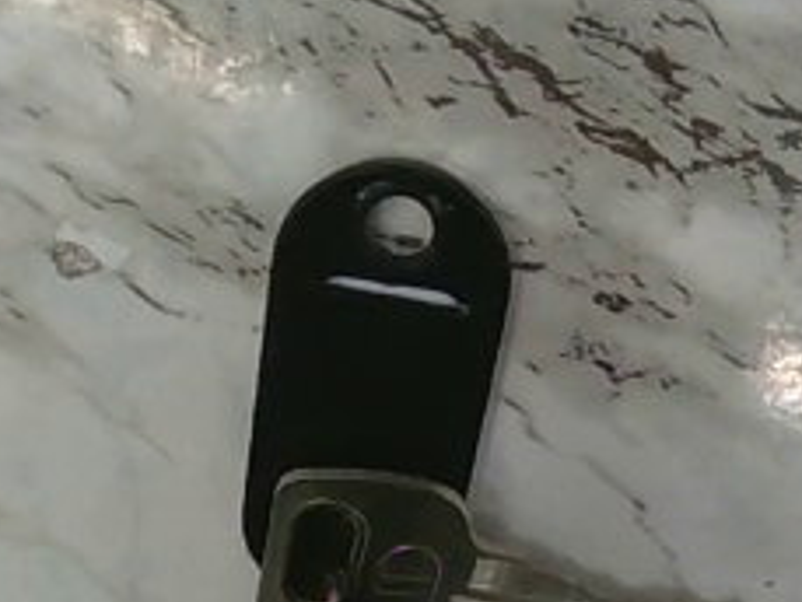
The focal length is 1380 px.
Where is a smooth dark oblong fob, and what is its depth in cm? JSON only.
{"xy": [386, 281], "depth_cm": 12.6}
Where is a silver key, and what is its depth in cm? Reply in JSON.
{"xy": [379, 544], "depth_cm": 13.6}
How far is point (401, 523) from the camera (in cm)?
13.5
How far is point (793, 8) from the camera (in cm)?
11.1
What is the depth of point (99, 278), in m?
0.133
